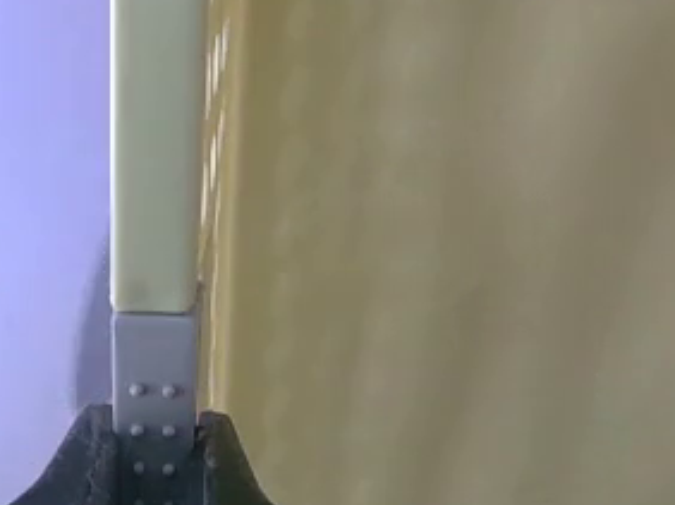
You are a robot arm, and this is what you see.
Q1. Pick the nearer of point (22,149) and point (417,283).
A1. point (417,283)

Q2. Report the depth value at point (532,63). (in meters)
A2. 0.196

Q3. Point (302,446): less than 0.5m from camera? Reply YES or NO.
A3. YES

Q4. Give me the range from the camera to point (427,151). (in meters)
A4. 0.200

